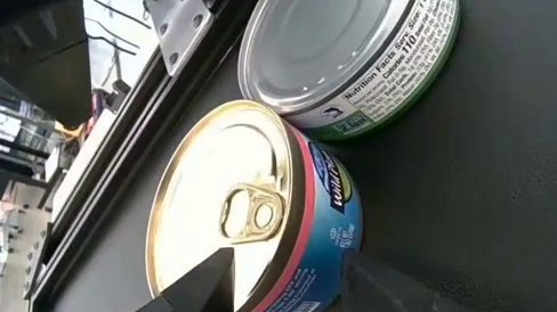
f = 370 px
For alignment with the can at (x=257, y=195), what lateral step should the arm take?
Left by 1.0 centimetres
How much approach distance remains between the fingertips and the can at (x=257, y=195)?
Approx. 1.0 centimetres
